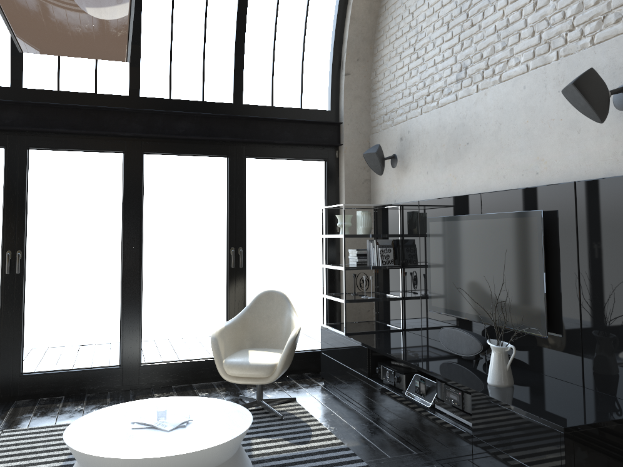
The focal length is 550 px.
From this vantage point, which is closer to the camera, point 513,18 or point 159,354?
point 513,18

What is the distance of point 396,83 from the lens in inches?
212

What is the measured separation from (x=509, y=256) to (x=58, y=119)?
404cm

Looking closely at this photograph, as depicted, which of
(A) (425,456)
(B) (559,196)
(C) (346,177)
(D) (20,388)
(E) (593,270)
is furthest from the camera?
(C) (346,177)

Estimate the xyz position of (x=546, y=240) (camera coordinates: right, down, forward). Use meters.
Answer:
(1.45, 0.04, 3.43)

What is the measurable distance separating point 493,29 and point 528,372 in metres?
2.41

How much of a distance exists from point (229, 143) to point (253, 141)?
242 millimetres

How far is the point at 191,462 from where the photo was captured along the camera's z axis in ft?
9.78

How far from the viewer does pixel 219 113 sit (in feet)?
18.2

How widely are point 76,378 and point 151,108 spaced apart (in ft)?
8.51

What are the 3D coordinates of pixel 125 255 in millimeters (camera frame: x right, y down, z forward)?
(-1756, 204, 5241)

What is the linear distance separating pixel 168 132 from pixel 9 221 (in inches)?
63.8

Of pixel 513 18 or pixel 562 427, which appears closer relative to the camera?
pixel 562 427

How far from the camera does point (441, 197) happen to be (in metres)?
4.67

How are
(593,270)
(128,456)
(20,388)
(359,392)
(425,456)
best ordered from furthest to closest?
(20,388)
(359,392)
(425,456)
(593,270)
(128,456)

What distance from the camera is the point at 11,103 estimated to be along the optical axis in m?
4.87

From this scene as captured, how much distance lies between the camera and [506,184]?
390 centimetres

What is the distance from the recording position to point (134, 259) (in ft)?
17.3

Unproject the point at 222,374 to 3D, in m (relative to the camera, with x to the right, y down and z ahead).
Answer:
(-0.70, 1.10, 4.41)

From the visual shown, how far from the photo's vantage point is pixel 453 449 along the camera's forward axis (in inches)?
132

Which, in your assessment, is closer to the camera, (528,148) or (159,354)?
(528,148)

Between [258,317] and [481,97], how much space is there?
8.69 feet

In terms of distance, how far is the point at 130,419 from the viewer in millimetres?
3461
